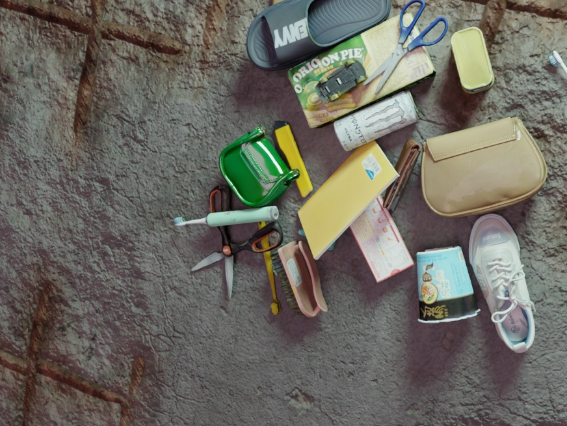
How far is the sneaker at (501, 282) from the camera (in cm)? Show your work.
Opposite edges: (485, 214), (519, 353)
Real size across the line of sight ≈ 24.3 cm
Apparent size = √((519 - 485)² + (353 - 214)²) = 143 px
Focal length ≈ 600 px
Depth = focal length · real size / apparent size = 600 · 24.3 / 143 = 102.0 cm
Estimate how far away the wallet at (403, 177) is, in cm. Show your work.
Opposite edges: (415, 140), (386, 208)
Real size across the line of sight ≈ 12.7 cm
Apparent size = √((415 - 386)² + (208 - 140)²) = 74 px
Depth = focal length · real size / apparent size = 600 · 12.7 / 74 = 103.0 cm
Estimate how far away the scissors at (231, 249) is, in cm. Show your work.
Opposite edges: (264, 207), (228, 299)
Real size across the line of sight ≈ 19.3 cm
Apparent size = √((264 - 228)² + (299 - 207)²) = 99 px
Depth = focal length · real size / apparent size = 600 · 19.3 / 99 = 117.0 cm
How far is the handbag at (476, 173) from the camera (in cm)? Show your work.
Opposite edges: (421, 188), (543, 156)
Real size across the line of sight ≈ 21.2 cm
Apparent size = √((543 - 421)² + (188 - 156)²) = 126 px
Depth = focal length · real size / apparent size = 600 · 21.2 / 126 = 101.0 cm
